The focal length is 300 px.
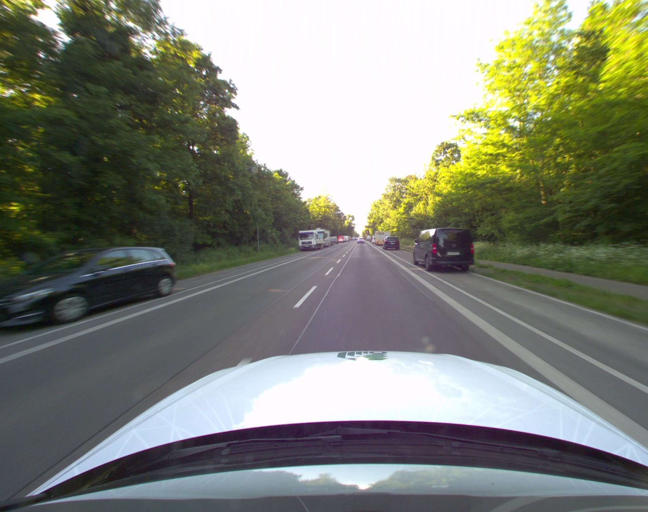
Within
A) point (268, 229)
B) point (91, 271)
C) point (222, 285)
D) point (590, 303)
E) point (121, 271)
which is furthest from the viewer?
point (268, 229)

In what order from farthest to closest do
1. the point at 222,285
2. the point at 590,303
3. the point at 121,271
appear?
1. the point at 222,285
2. the point at 121,271
3. the point at 590,303

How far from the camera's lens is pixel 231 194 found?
25.6 m

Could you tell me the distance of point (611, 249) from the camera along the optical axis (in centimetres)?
1037

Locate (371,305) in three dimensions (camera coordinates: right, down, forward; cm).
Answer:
(109, 109, 680)

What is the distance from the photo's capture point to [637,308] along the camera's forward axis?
5.82m

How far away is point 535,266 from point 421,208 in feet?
110

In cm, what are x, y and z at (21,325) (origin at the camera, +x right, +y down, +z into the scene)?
(-626, 139, 725)

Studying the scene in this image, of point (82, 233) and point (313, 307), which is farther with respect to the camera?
point (82, 233)

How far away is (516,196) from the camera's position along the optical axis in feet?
59.3

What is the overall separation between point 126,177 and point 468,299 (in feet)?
53.5

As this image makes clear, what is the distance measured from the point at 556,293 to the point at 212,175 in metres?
24.9

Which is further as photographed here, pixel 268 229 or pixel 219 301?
pixel 268 229

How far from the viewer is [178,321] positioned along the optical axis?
21.2 ft

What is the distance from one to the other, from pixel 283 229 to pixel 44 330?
159 feet

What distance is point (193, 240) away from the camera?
25.6 meters

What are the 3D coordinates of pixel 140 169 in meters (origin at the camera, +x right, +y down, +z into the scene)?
(-8.68, -4.15, 15.43)

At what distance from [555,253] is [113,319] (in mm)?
16543

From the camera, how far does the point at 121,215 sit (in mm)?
18239

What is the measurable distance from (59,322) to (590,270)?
16.0m

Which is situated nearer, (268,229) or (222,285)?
(222,285)

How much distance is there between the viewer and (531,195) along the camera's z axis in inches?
695

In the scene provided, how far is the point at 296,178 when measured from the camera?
71.1 meters
